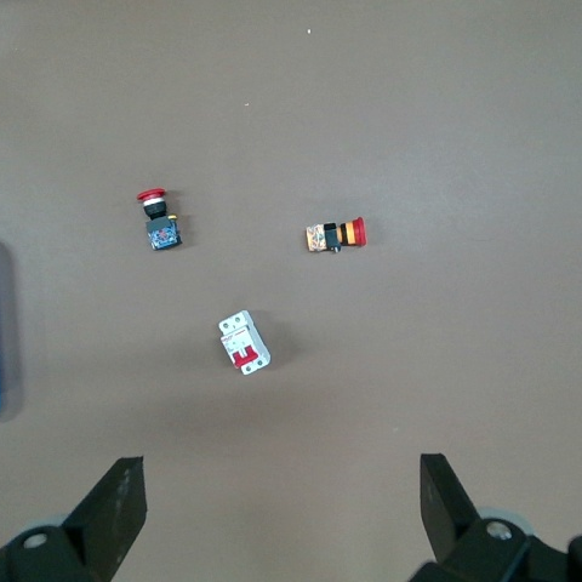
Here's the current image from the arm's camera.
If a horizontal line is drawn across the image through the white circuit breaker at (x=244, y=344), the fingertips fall below it.
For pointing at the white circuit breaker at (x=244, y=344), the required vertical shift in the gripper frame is down.
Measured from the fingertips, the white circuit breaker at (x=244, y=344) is 0.43m away.
